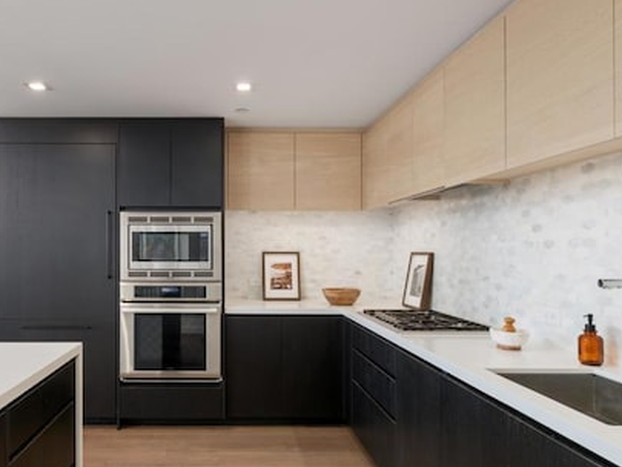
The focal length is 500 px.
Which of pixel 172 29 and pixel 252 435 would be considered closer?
pixel 172 29

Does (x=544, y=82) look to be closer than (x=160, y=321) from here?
Yes

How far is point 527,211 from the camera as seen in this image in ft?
8.33

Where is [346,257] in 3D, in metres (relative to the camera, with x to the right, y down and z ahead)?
(0.30, 0.22, 4.42)

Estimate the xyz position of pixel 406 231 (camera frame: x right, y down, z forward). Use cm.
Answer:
(76, -1, 415)

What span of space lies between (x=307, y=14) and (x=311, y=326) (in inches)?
89.4

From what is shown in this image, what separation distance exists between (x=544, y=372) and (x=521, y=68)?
114cm

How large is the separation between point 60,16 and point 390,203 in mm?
2314

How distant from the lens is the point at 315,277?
438 cm

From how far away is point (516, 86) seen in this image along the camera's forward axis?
6.64 feet

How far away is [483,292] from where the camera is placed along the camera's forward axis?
295 centimetres

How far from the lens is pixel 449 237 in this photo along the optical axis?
3.41 metres

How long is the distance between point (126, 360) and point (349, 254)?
2060mm

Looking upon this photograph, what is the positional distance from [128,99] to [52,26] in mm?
1039

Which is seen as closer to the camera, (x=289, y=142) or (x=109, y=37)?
(x=109, y=37)

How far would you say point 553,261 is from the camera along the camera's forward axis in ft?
7.68

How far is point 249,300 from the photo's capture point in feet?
13.8

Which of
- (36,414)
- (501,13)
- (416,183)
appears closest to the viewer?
(36,414)

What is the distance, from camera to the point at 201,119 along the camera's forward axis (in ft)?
12.3

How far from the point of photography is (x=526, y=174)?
2.50 m

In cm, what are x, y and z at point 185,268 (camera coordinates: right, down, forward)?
(-97, 27, 370)

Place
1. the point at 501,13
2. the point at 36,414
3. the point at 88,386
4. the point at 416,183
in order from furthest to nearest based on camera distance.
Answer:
the point at 88,386 > the point at 416,183 > the point at 501,13 > the point at 36,414

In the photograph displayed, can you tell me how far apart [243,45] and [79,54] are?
0.86 metres
